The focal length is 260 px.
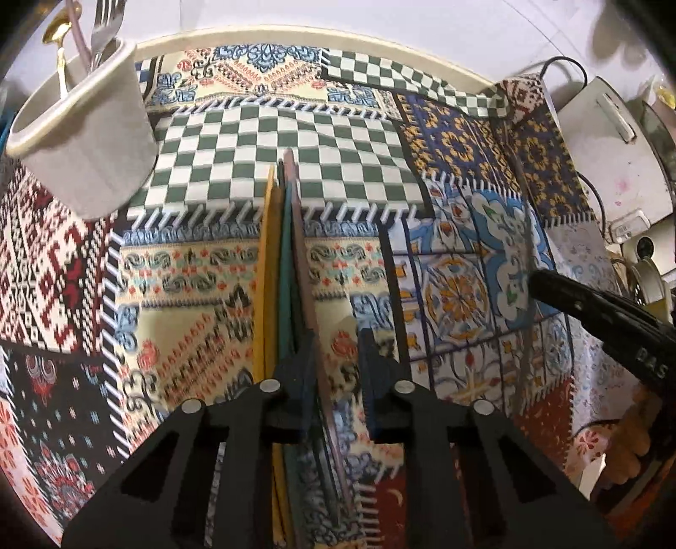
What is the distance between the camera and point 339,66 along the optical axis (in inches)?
8.07

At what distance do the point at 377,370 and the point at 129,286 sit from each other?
0.452 ft

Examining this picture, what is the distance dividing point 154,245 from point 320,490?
169 millimetres

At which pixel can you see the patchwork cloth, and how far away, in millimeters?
(243, 155), 155 millimeters

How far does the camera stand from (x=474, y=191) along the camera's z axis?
20.5 centimetres

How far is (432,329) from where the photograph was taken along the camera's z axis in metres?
0.15

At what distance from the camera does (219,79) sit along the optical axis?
17.2cm

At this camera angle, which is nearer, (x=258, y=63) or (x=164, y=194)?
(x=164, y=194)

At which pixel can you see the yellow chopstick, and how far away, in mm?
(265, 270), 132 mm

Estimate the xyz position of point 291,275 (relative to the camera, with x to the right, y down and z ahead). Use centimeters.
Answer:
(-2.5, 0.2, 13.6)

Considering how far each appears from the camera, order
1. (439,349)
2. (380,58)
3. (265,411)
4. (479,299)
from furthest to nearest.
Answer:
(380,58) > (479,299) > (439,349) > (265,411)

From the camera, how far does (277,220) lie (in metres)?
0.14

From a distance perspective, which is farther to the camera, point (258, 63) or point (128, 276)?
point (258, 63)

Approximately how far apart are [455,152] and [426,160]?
4.9 cm

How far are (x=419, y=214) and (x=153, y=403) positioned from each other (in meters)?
0.21

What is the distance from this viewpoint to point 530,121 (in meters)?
0.19

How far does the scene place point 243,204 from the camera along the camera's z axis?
14.5 cm

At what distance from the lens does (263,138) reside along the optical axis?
0.535 feet

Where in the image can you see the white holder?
(85, 139)

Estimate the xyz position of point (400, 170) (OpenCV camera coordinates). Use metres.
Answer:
(0.047, -0.078, 0.184)

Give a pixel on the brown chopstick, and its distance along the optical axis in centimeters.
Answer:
(301, 270), 13.8 centimeters
